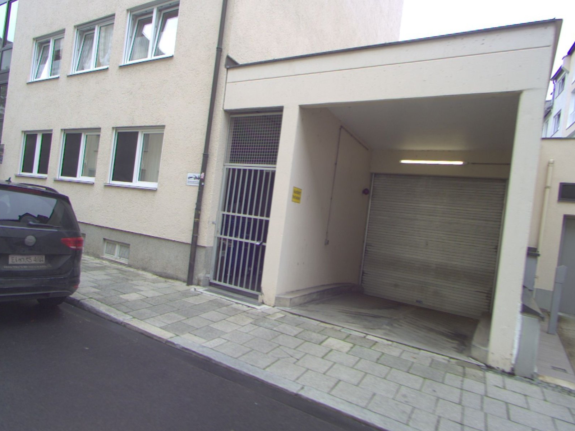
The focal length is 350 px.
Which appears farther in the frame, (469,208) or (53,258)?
(469,208)

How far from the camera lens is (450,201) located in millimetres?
9132

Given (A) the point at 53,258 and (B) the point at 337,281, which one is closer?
(A) the point at 53,258

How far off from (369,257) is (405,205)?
1.66m

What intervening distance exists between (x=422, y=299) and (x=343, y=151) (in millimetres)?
4281

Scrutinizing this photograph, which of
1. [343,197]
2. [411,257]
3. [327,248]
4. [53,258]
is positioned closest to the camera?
[53,258]

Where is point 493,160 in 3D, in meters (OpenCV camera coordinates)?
(4.79, -1.23, 8.60)

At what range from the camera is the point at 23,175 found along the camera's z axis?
10.2 meters

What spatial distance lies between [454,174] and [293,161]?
197 inches

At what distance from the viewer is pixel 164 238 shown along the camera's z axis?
7231 mm

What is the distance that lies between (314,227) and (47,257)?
4534 mm

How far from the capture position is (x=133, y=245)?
771cm

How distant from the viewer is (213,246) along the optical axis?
6.81 meters

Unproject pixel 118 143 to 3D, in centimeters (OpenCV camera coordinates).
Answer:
(-404, -165, 831)

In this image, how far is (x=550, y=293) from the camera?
838 centimetres

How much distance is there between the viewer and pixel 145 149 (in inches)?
319

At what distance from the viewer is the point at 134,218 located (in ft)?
25.3

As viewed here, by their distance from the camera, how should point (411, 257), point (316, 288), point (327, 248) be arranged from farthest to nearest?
point (411, 257), point (327, 248), point (316, 288)

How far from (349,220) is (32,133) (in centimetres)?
972

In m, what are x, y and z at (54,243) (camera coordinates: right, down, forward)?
(-2.80, 0.32, 4.10)

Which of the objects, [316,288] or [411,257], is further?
[411,257]

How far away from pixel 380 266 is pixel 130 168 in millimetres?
6844

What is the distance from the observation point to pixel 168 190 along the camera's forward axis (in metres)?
7.31
